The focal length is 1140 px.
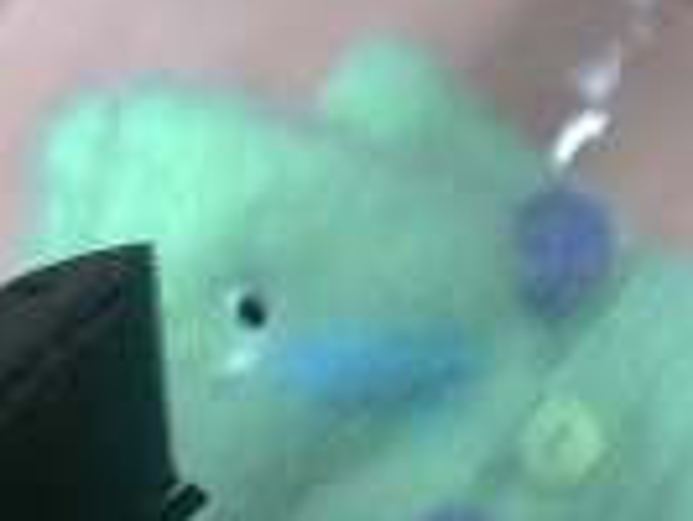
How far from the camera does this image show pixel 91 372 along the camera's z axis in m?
0.088

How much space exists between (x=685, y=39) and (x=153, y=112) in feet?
0.312

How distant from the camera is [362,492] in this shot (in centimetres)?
14.6

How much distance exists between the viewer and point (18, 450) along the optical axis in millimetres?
79

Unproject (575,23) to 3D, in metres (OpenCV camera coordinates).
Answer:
(0.042, -0.043, 0.203)

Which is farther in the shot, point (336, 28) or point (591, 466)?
point (336, 28)

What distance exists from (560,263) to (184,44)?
0.108 meters

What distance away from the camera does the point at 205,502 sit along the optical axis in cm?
14.8

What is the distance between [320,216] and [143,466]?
0.061 metres

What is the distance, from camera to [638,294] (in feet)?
0.482

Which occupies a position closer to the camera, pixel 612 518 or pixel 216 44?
pixel 612 518

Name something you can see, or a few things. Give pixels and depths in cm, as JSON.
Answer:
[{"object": "green gloves", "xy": [455, 435], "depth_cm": 14.8}]

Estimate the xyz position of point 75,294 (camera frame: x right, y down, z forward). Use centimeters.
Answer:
(-2.1, 0.3, 9.4)

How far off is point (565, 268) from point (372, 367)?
2.9 cm

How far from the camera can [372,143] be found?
0.160 m

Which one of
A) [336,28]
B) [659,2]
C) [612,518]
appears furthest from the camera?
[336,28]

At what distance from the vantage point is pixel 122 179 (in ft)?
0.519

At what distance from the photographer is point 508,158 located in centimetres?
16.1
